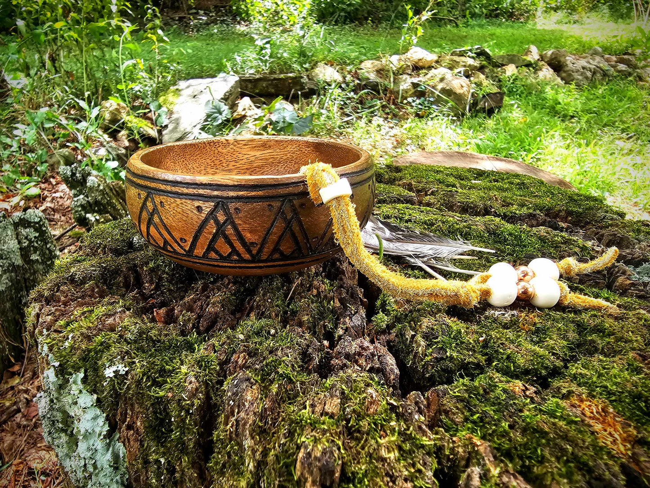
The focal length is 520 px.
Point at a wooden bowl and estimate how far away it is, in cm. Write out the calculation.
Position in the image: (241, 200)
Edges: (128, 204), (374, 198)
Span in the image = √((374 − 128)² + (204 − 198)²) = 246 px
Physical span ≈ 14.1 cm
Depth = focal length × physical span ÷ span in the image = 520 × 14.1 ÷ 246 = 29.8 cm
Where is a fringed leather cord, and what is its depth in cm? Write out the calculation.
Position in the image: (435, 287)
Edges: (311, 196), (604, 308)
Span in the image = √((604 − 311)² + (308 − 196)²) = 314 px
Physical span ≈ 17.8 cm
Depth = focal length × physical span ÷ span in the image = 520 × 17.8 ÷ 314 = 29.5 cm
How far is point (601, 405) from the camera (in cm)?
24.7
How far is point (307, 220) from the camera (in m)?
0.293
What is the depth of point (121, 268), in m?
0.356
